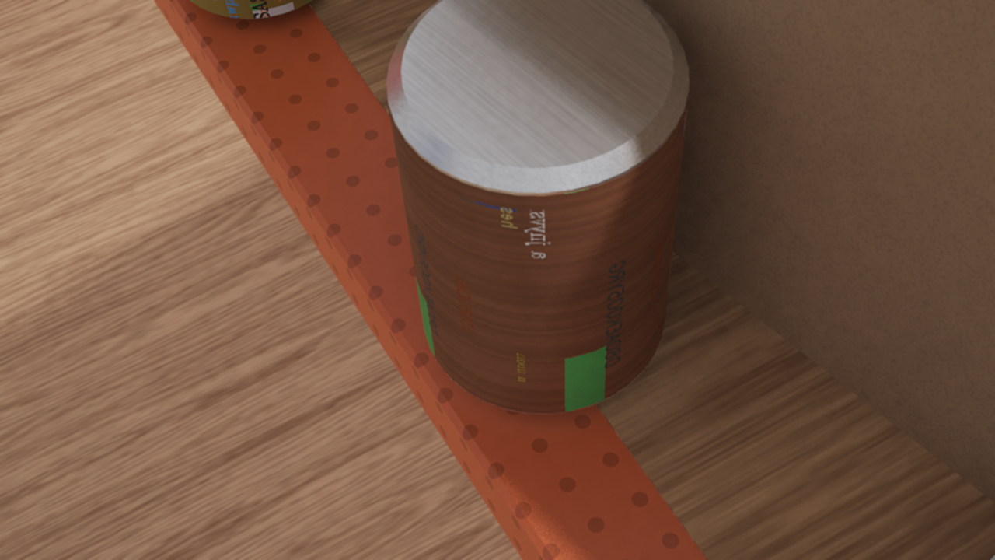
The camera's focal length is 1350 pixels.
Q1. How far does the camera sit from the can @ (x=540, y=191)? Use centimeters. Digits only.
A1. 30.8

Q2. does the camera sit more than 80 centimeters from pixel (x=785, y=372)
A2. No.

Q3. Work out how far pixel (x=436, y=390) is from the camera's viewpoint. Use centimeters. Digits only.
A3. 40.4

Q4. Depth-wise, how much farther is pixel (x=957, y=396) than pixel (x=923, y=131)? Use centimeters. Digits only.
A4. 5.0

